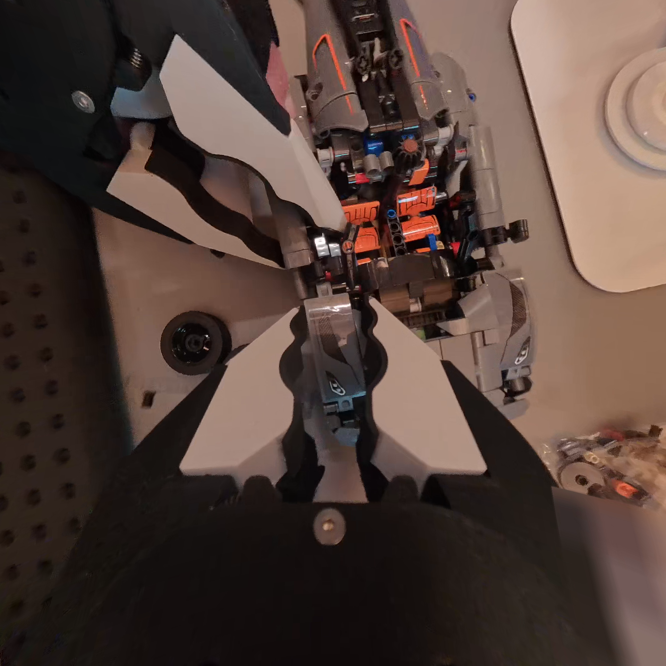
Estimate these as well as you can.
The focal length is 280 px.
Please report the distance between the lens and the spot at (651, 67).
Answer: 0.19 metres
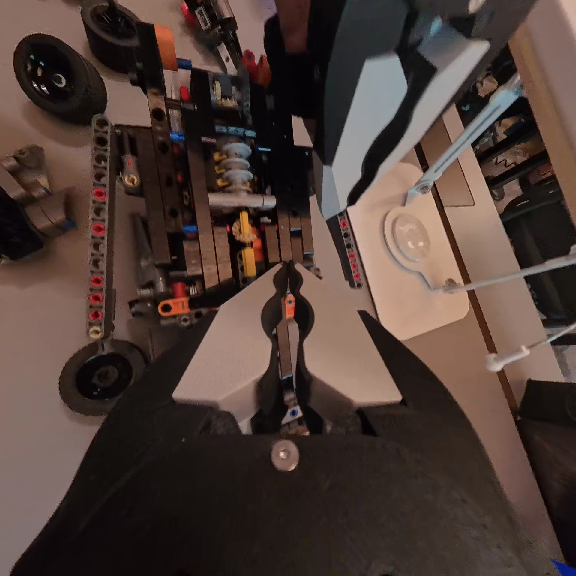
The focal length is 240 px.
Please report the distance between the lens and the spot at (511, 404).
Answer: 0.33 metres
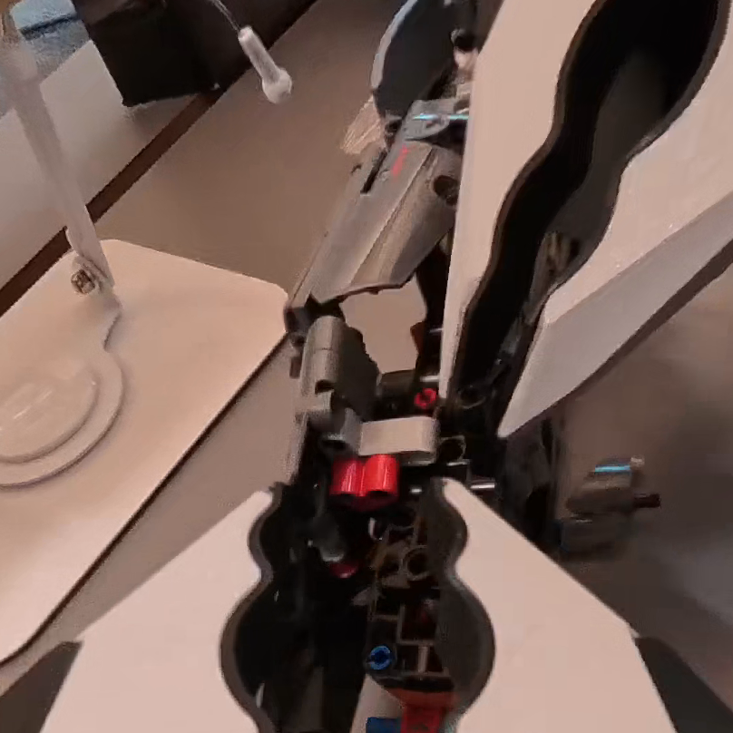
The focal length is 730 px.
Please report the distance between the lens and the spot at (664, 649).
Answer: 0.09 metres
